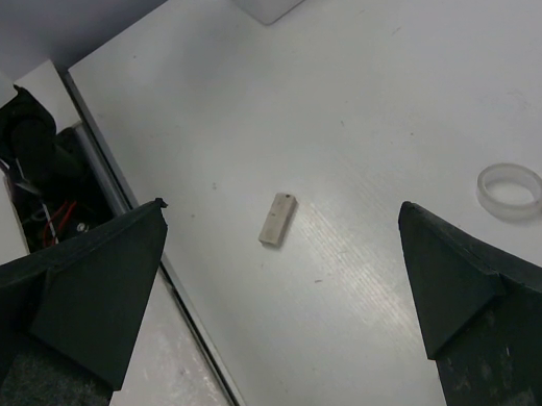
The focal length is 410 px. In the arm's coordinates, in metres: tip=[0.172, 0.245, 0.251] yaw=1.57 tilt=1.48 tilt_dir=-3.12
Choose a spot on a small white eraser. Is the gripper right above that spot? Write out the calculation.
Small white eraser: at (284, 204)
Spot straight below the gripper: (370, 340)
Gap right in the picture: about -0.074 m
Gap up in the picture: about 0.133 m
Picture right, in the arm's axes = (cos(yaw), sin(yaw)) = (cos(1.57), sin(1.57)) = (0.001, 1.000)
Picture up, in the arm's axes = (-sin(yaw), cos(yaw)) = (-1.000, 0.001)
Move = gap right * picture right + gap up * picture up = -0.074 * (0.001, 1.000) + 0.133 * (-1.000, 0.001) = (-0.133, -0.074) m
New position = tip + move = (0.172, 0.245) + (-0.133, -0.074) = (0.039, 0.171) m
Length of the move = sqrt((-0.133)^2 + (-0.074)^2) = 0.152 m
Lined up (within 0.02 m)? 0.152 >= 0.02, so no
